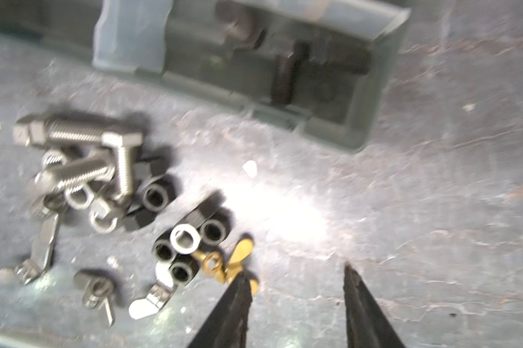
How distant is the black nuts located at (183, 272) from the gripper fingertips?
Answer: Estimated at 15.6cm.
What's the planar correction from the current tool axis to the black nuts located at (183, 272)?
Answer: Shift 9.5cm left and 9.4cm down.
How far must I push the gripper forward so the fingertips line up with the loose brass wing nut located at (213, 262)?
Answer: 8.0cm more.
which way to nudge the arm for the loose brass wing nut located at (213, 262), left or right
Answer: Left.
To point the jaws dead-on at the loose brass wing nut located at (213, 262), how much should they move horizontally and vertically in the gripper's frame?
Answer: Move the gripper 6.7cm left and 8.4cm down.
